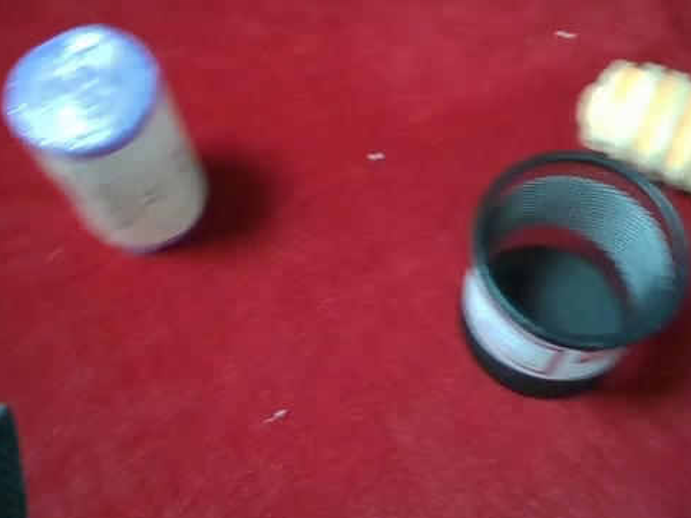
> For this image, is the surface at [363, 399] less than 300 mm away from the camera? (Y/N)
N
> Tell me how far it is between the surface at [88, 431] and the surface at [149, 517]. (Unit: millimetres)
54 mm
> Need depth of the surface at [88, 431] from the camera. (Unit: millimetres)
435 mm
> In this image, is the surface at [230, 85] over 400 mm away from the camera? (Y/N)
Y
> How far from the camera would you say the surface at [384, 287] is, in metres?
0.462 m
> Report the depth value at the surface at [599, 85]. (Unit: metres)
0.474 m
